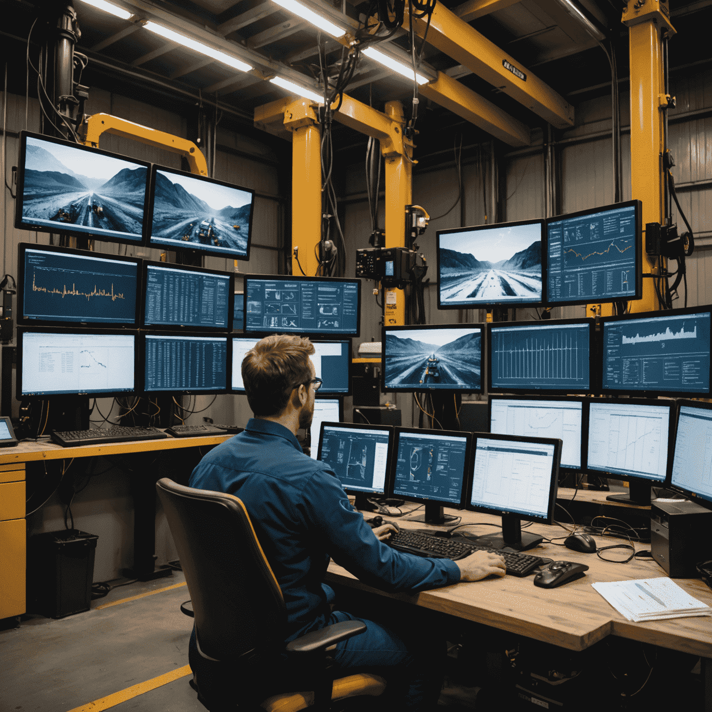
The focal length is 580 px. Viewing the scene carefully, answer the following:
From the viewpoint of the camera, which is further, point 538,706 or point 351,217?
point 351,217

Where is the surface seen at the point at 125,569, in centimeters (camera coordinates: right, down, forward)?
(-136, 126, 343)

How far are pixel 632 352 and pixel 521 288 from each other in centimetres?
69

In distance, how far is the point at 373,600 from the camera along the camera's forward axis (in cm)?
211

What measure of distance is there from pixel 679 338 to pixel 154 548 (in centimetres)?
302

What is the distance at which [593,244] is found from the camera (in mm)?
2480

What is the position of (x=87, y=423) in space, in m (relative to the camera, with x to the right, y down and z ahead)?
(-1.53, 0.38, 3.31)

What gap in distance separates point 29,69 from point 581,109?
533cm

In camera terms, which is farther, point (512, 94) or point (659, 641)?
point (512, 94)

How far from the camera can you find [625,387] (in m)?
2.19

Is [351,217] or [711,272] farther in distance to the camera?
[351,217]

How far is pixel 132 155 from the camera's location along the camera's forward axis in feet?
20.1

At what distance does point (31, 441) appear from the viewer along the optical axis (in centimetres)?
300

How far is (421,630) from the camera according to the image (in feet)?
5.37

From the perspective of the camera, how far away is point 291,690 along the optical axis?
51.6 inches

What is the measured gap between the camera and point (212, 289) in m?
3.58

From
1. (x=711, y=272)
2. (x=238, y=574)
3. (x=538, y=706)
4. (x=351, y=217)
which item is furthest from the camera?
(x=351, y=217)

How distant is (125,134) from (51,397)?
2205mm

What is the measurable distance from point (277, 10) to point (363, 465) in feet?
13.6

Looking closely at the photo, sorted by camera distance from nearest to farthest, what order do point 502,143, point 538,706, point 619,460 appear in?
point 538,706 < point 619,460 < point 502,143

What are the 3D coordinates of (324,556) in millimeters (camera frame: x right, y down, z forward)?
(-77, 493, 1427)

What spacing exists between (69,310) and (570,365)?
8.16 feet

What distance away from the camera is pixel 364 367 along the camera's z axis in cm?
525
